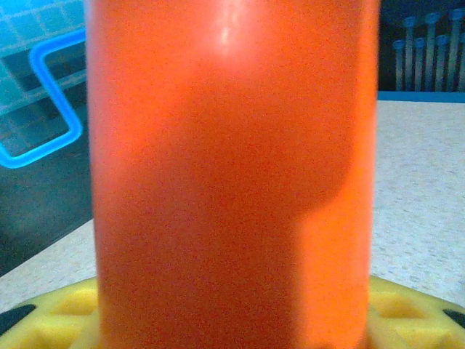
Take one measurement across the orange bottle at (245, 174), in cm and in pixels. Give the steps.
True size: about 5.0 cm
Endpoints: (92, 174), (372, 174)
Size in pixels = 372 - 92 = 280 px
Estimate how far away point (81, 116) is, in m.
0.488
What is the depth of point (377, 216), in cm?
32.8
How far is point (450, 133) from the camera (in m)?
0.416
